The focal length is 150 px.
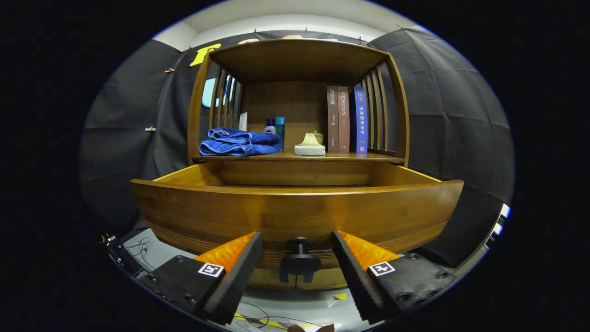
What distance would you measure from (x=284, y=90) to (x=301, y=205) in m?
0.65

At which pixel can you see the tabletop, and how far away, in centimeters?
[350, 157], 30.5 centimeters

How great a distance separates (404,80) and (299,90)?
78.9 centimetres

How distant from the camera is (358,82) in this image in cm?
52.4

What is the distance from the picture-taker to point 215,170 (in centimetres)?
39.1

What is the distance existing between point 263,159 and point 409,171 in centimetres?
31.6

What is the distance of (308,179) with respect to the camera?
1.481 ft

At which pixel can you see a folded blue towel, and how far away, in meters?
(239, 142), 0.324 meters

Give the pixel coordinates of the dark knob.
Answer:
(299, 260)

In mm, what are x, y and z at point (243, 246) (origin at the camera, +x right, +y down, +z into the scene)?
(-47, 73, 109)

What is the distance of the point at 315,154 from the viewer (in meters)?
0.33

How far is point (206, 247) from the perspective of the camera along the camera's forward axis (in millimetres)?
142

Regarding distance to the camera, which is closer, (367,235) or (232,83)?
(367,235)

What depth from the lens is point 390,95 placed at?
767mm

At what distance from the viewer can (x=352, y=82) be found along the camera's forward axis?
546mm

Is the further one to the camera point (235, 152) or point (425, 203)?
point (235, 152)

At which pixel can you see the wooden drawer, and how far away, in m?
(295,212), 0.130 m

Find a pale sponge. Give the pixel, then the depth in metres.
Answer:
(309,145), 0.339 metres

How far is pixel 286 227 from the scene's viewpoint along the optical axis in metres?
0.13

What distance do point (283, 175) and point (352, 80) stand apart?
1.853 feet

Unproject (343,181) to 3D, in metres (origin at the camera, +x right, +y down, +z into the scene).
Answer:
(0.142, 0.035, 0.457)
